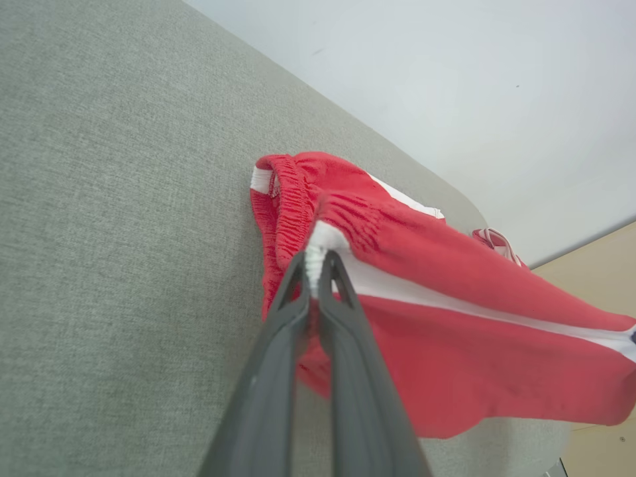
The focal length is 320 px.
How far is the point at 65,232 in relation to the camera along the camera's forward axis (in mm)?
145

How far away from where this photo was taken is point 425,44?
592 millimetres

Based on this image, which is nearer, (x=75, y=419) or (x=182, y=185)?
(x=75, y=419)

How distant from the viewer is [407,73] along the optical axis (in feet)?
2.062

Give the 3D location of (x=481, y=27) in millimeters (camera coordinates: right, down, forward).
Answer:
(292, -378, 581)

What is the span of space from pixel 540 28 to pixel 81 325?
2.670ft

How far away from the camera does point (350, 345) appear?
0.231 feet

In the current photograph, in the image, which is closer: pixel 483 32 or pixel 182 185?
pixel 182 185

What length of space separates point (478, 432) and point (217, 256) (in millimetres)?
286

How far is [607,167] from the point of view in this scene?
0.935 m

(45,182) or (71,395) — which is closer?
(71,395)

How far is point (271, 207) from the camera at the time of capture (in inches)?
8.71

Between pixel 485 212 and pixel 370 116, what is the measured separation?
21.97 inches

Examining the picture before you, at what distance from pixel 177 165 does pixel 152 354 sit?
0.379ft

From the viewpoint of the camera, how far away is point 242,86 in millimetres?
302

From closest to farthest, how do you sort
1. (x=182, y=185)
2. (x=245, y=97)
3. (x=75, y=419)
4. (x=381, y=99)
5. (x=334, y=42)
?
(x=75, y=419), (x=182, y=185), (x=245, y=97), (x=334, y=42), (x=381, y=99)

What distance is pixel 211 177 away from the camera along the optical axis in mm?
215

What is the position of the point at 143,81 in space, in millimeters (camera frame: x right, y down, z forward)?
(-121, -109, 220)

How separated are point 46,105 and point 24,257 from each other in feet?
0.292

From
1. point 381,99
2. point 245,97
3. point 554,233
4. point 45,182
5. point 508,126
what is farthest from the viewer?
point 554,233

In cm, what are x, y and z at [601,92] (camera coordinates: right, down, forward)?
(64.2, -33.2, 72.6)

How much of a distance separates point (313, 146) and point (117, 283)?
231mm

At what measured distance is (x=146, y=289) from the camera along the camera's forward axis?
0.517 feet
